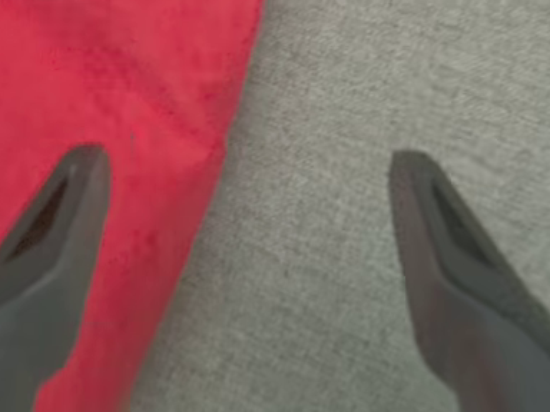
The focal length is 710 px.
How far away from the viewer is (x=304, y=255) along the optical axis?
0.159 meters

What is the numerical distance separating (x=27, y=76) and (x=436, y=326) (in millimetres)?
97

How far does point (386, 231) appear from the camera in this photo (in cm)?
15.5

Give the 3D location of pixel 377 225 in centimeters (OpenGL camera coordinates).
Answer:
(2.2, -0.4, -15.5)

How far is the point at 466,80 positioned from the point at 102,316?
90 mm

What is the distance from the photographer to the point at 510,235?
0.493 ft

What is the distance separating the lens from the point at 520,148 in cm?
14.9

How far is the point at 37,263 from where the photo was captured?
83 millimetres

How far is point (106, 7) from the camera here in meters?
0.132

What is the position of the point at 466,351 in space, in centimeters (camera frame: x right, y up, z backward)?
(2.1, -1.6, -8.3)

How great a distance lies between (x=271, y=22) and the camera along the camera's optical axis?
0.512ft

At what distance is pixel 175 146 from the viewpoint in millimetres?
139

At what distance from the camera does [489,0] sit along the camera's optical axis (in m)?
0.148

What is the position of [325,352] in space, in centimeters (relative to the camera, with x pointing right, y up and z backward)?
(1.1, -3.1, -16.0)

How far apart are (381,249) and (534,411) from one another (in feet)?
0.276
